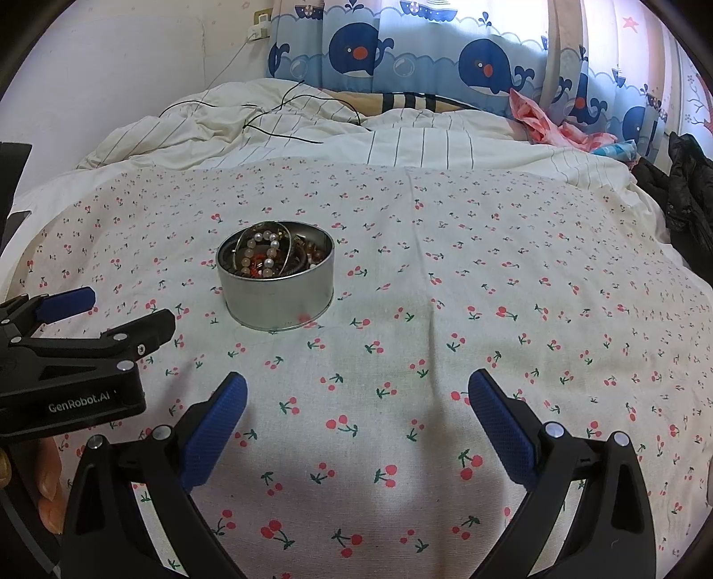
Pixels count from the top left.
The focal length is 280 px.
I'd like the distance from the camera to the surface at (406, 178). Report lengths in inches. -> 15.3 in
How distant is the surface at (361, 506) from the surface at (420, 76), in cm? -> 111.1 cm
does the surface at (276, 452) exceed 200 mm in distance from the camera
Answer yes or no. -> no
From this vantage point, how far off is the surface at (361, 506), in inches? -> 4.4 in
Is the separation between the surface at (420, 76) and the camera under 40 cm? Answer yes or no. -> no
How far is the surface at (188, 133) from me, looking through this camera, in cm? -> 54.4 cm
